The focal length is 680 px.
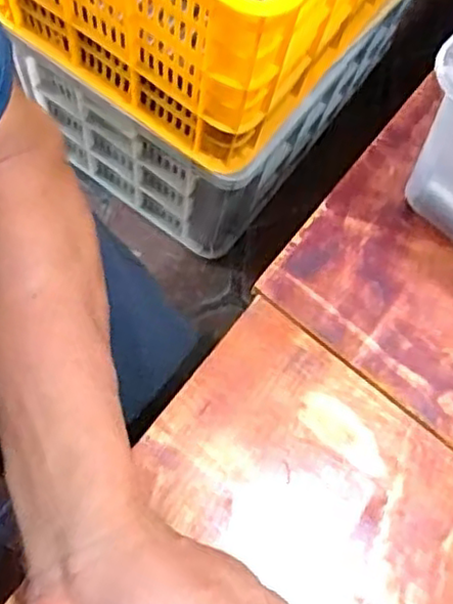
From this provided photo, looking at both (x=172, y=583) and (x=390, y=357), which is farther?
(x=390, y=357)

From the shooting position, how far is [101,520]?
285mm

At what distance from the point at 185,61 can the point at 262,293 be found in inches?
14.14

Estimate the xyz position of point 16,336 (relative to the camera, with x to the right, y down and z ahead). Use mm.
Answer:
(-102, 15, 334)

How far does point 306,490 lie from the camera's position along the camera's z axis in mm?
386

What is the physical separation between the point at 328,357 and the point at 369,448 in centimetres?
5.3

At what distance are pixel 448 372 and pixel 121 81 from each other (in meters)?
0.565

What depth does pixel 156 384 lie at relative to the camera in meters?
0.488

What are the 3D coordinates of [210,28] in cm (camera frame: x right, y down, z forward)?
(-1.5, -25.4, 59.9)

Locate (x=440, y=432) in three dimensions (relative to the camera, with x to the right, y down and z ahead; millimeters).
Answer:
(119, 70, 402)

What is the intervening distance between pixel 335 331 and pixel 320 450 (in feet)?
0.221

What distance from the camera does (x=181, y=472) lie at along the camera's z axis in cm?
38.0

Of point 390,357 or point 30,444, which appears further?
point 390,357

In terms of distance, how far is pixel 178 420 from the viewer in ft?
1.269

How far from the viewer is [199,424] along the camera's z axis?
15.22 inches

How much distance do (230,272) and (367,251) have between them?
0.699 m

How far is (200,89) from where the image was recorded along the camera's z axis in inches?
27.30

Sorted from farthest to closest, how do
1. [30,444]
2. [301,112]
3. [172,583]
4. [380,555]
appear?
1. [301,112]
2. [380,555]
3. [30,444]
4. [172,583]

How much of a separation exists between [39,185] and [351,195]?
196 millimetres

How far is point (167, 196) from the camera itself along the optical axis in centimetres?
99.7

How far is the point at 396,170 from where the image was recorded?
0.442 meters

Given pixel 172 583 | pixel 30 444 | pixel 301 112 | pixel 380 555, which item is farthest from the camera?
pixel 301 112
